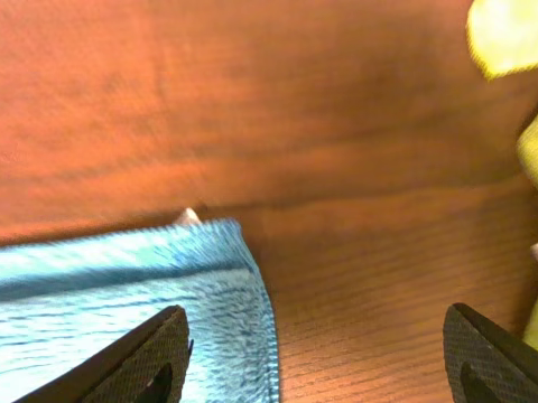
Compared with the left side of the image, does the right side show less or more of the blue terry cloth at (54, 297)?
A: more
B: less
B: less
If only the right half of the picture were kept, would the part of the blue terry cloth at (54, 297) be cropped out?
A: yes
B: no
A: yes
